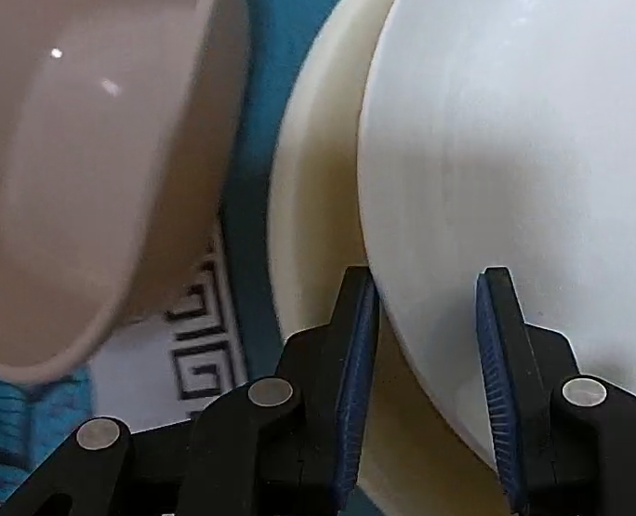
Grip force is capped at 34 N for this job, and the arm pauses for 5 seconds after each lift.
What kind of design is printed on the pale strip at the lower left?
It has a dark, angular Greek key style pattern.
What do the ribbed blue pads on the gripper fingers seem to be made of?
They look like they are made of a flexible rubber or soft plastic.
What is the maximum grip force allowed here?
The grip force is capped at 34 N.
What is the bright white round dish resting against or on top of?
It overlaps a cream-coloured round dish that sits beneath it.
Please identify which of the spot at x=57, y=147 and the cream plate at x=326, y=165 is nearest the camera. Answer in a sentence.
Between the spot at x=57, y=147 and the cream plate at x=326, y=165, the one more in the foreground is the cream plate.
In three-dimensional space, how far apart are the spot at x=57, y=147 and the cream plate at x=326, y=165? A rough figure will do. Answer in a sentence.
distance from the spot at x=57, y=147 to the cream plate at x=326, y=165 is roughly 119 mm
